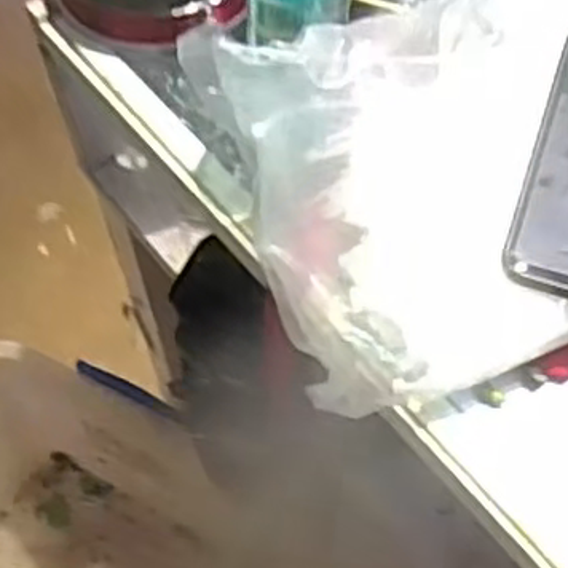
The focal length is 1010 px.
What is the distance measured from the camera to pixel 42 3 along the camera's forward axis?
26.80 inches

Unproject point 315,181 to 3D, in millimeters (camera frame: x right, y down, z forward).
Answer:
(17, -56, 557)

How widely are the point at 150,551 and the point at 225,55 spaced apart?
0.951m

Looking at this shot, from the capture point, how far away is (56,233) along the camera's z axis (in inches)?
60.56

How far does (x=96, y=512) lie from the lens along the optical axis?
130.6 cm

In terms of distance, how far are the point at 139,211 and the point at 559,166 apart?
37.4 cm

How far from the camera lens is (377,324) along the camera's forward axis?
0.526 m

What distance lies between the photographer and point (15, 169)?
160.6 centimetres

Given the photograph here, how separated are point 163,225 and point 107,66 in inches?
6.40

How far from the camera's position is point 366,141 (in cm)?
57.3

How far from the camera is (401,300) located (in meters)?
0.538

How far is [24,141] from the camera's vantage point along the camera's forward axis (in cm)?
162.7

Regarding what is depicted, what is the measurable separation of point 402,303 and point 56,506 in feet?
2.944

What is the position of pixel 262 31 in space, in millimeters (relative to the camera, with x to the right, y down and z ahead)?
(-11, -130, 528)

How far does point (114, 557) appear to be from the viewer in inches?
49.95

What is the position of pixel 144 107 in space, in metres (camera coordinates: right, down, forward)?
(-0.089, -0.112, 0.649)

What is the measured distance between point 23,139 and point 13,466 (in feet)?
1.884
